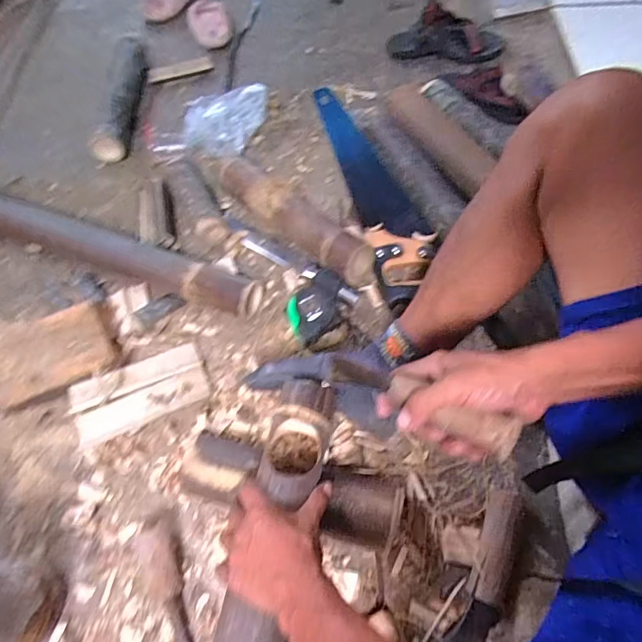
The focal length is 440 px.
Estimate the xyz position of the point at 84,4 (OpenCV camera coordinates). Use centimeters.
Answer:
(-65.4, -87.5, 121.4)

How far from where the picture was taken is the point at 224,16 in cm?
106.5

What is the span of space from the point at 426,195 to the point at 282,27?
657mm

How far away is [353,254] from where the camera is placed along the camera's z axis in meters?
0.688

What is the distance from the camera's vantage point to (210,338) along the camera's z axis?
70.2 cm

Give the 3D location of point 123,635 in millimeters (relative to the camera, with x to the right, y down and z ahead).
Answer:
(-230, 366, 512)

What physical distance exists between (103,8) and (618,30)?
1.256 m

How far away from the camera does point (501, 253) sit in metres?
0.481

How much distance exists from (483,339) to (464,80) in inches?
22.31

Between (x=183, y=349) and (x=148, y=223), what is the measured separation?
27.3cm

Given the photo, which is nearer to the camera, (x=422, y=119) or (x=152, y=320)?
(x=152, y=320)

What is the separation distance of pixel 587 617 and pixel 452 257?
0.360 m

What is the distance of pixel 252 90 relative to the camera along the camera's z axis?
0.884 metres

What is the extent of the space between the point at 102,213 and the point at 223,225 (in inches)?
11.32

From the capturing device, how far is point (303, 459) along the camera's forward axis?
0.586m

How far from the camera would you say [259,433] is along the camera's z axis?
630 millimetres

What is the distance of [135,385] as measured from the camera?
0.637m

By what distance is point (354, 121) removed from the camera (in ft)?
2.793

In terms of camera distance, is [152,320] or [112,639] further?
[152,320]

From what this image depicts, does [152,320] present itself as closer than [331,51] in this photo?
Yes

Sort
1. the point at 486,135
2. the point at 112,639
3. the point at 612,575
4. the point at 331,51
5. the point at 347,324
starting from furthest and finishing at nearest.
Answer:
the point at 331,51 → the point at 486,135 → the point at 347,324 → the point at 112,639 → the point at 612,575

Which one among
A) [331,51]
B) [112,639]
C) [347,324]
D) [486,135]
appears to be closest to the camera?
[112,639]

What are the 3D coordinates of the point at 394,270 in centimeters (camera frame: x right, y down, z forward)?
(12.2, -8.4, 73.0)
